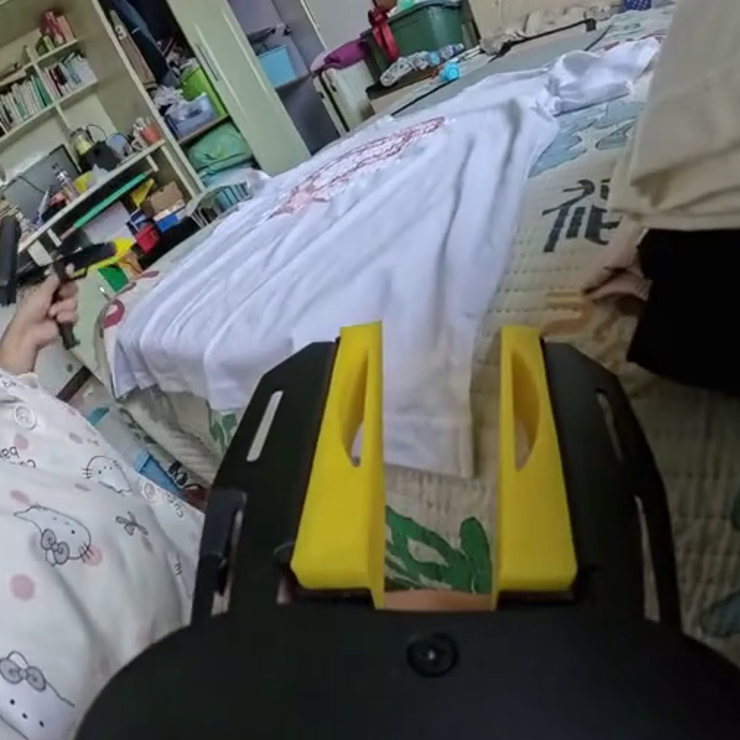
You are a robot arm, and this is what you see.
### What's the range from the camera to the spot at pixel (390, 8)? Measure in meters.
about 2.41 m

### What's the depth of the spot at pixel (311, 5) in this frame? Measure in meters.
about 2.90 m

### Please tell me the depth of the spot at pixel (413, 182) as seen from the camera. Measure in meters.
about 0.44 m

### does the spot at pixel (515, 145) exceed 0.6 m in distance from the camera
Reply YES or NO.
NO

